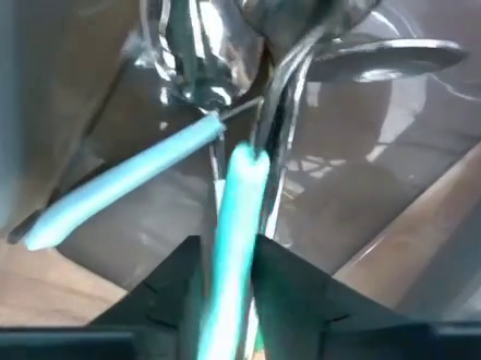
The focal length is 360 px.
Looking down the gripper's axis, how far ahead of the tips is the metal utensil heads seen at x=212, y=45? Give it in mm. 13
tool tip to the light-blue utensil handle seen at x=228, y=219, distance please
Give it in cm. 1.7
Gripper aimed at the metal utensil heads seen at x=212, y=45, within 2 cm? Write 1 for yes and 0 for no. 0
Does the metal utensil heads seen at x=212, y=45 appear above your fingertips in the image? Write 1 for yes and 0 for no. 1
